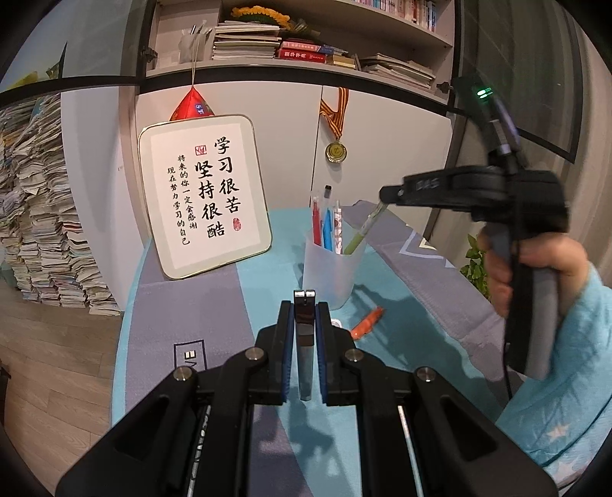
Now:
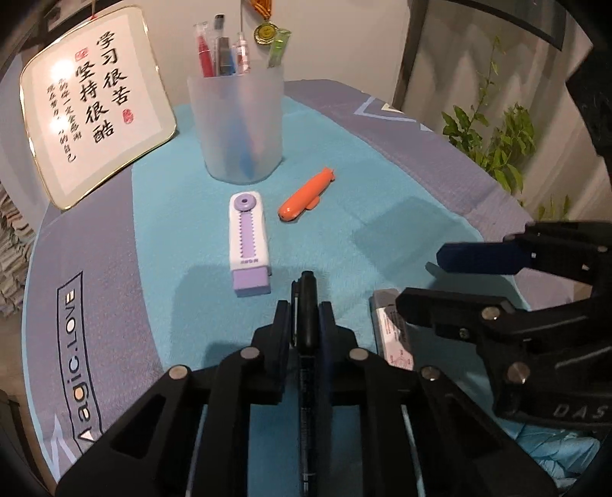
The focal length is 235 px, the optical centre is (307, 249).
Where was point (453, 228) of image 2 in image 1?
[450, 352]
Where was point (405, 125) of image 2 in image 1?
[434, 262]
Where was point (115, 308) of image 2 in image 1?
hidden
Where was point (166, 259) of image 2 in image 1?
hidden
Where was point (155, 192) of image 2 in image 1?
[262, 299]
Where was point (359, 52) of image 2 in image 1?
[407, 173]
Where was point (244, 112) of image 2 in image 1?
[341, 273]
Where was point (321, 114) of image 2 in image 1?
[375, 252]
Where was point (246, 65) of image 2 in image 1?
[340, 230]
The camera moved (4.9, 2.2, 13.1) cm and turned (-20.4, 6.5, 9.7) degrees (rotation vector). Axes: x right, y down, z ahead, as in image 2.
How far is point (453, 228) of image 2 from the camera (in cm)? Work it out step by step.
In image 1: (450, 352)
Lens distortion: too large to triangulate
Depth by eye ≈ 17.3 cm
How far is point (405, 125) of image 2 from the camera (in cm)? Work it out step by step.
In image 1: (434, 262)
Lens distortion: too large to triangulate
Depth by eye ≈ 29.1 cm
